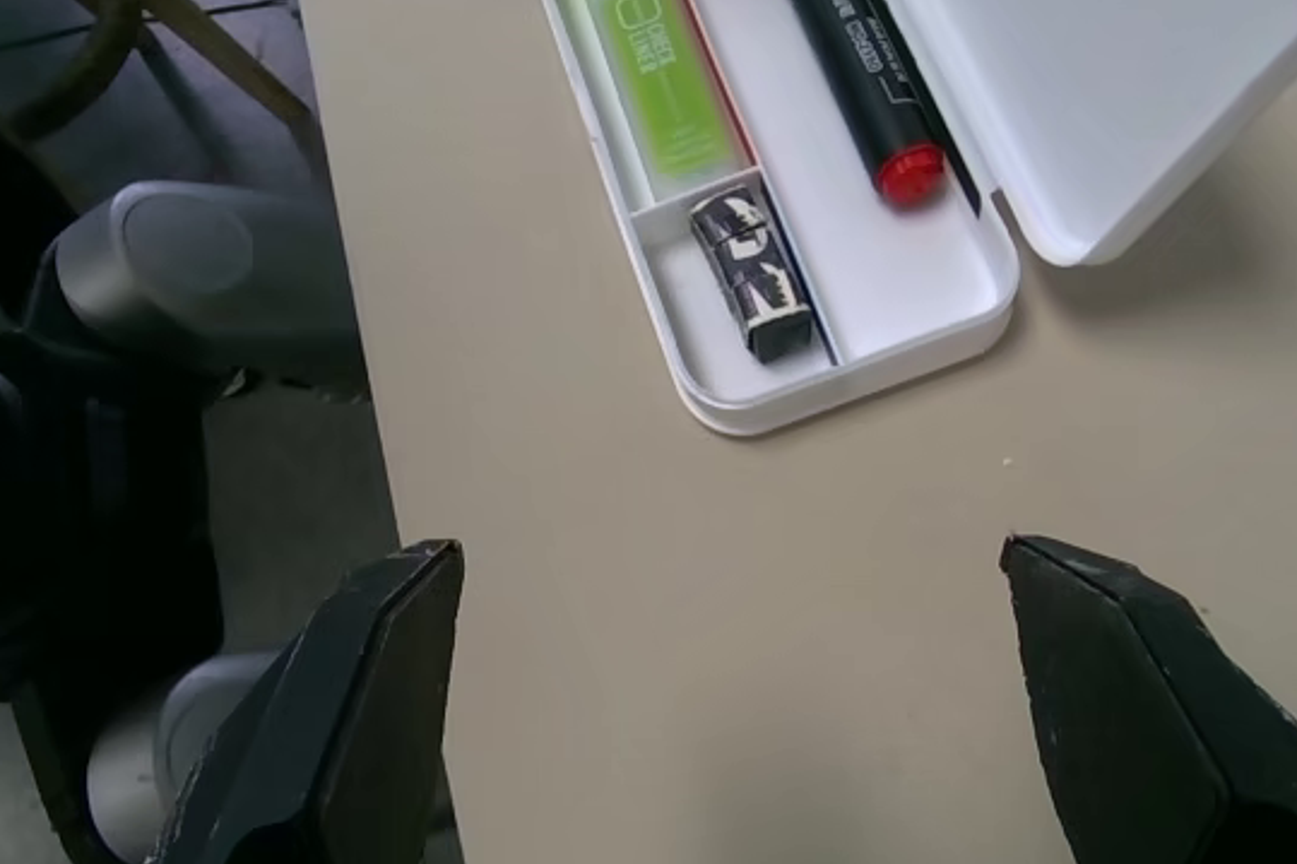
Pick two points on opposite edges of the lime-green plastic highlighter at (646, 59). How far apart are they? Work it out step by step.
Actual span ≈ 2.6 cm
Opposite edges: (611, 72), (702, 41)
Apparent span = √((702 - 611)² + (72 - 41)²) = 96 px
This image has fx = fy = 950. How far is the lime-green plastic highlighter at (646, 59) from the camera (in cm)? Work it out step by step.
Depth = focal length × actual span / apparent span = 950 × 2.6 / 96 = 25.7 cm
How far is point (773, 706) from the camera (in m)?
0.217
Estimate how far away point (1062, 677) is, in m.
0.107
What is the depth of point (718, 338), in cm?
24.2
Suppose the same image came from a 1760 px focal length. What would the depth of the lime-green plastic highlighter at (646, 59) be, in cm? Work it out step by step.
Depth = focal length × actual span / apparent span = 1760 × 2.6 / 96 = 47.7 cm
